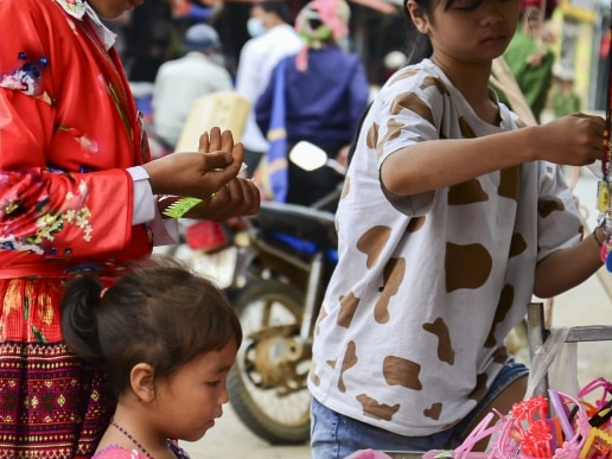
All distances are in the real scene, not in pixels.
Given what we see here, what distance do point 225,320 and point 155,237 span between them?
0.22m

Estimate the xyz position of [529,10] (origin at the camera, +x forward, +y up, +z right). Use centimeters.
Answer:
(732, 114, 116)

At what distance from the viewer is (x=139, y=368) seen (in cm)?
208

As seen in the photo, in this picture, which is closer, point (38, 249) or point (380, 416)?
point (38, 249)

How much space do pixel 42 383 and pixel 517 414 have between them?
2.73 ft

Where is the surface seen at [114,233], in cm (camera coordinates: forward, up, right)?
(202, 0, -27)

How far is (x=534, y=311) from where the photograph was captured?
2.78 m

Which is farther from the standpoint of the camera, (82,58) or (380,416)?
(380,416)

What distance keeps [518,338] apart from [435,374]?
14.8ft

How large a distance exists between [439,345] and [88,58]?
95cm

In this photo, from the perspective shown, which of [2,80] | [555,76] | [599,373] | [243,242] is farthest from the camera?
[555,76]

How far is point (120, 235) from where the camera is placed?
2.02m

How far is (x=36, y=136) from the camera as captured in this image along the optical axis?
2.00 metres

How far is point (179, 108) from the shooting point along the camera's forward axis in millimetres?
9070

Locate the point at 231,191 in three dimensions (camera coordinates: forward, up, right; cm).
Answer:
(224, 6, -12)

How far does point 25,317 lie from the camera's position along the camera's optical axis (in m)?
2.13

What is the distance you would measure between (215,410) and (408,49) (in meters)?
1.28

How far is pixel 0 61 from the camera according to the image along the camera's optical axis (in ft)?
6.58

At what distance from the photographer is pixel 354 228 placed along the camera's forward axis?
2753mm

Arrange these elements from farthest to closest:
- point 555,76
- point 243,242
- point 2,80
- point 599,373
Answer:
point 555,76 > point 599,373 > point 243,242 > point 2,80

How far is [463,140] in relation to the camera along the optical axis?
248 cm

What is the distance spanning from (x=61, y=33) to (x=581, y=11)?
107 ft
